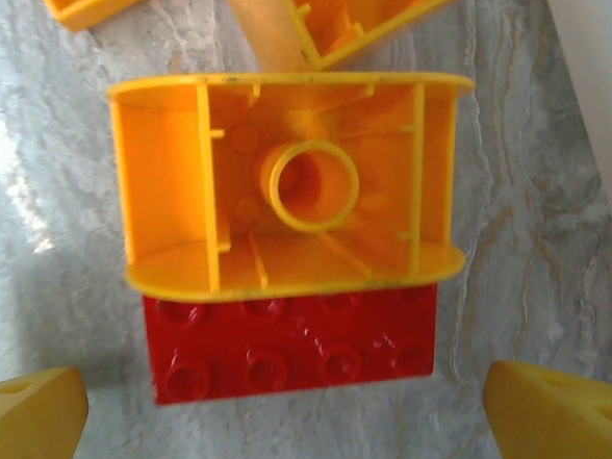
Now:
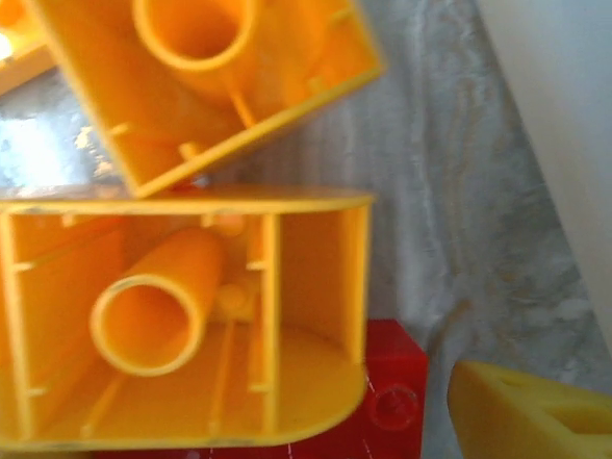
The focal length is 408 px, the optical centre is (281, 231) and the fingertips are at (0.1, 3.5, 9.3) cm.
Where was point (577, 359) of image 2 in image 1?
[598, 257]
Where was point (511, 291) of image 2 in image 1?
[545, 199]
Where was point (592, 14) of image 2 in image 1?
out of view
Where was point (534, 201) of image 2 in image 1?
[565, 118]
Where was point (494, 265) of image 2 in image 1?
[532, 176]
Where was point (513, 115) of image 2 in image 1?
[549, 40]
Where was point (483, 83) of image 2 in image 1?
[524, 12]
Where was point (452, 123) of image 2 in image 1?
[498, 48]
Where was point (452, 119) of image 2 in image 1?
[498, 44]
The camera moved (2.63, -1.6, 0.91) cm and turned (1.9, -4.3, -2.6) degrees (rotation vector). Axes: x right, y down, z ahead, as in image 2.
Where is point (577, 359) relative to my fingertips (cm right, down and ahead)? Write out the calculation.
Same point in image 1: (598, 257)
Lens distortion: small
Corrected for the turn = (598, 257) rotated by (-1.9, 4.3, 2.6) degrees = (649, 289)
Parallax in x = 649 - 577 = 72 px
Pixels from centre = 649 - 281 = 368 px
Depth = (focal length · move right - pixels from centre · move ahead) / parallax = (408 · 2.63 - 368 · 0.91) / 72 = (1073.04 - 334.88) / 72 = 738.16 / 72 = 10.3 cm
Right of the camera = (x - centre x) · depth / focal length = (577 - 281) · 10.3 / 408 = 7.5 cm
Down from the camera = (y - centre y) · depth / focal length = (359 - 231) · 10.3 / 408 = 3.2 cm
From the fingertips = (right, down, depth) - fingertips = (7.5, 3.2, 10.3) - (0.1, 3.5, 9.3) = (7.4, -0.3, 1.0) cm
Would the fingertips close on that exact spot? no
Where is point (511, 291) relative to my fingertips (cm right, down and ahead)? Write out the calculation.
Same point in image 1: (545, 199)
Lens distortion: small
Corrected for the turn = (545, 199) rotated by (-1.9, 4.3, 2.6) degrees = (591, 225)
Parallax in x = 591 - 511 = 80 px
Pixels from centre = 591 - 281 = 310 px
Depth = (focal length · move right - pixels from centre · move ahead) / parallax = (408 · 2.63 - 310 · 0.91) / 80 = (1073.04 - 282.1) / 80 = 790.94 / 80 = 9.9 cm
Right of the camera = (x - centre x) · depth / focal length = (511 - 281) · 9.9 / 408 = 5.6 cm
Down from the camera = (y - centre y) · depth / focal length = (291 - 231) · 9.9 / 408 = 1.5 cm
From the fingertips = (right, down, depth) - fingertips = (5.6, 1.5, 9.9) - (0.1, 3.5, 9.3) = (5.5, -2.0, 0.6) cm
Would the fingertips close on that exact spot? no
